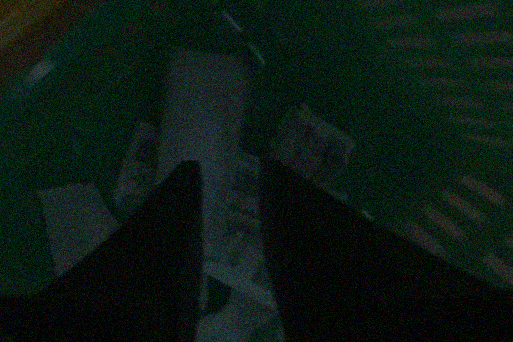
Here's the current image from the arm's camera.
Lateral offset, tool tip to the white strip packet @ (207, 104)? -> Left: 6 mm.
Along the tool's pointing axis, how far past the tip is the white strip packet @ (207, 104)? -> 33 mm.
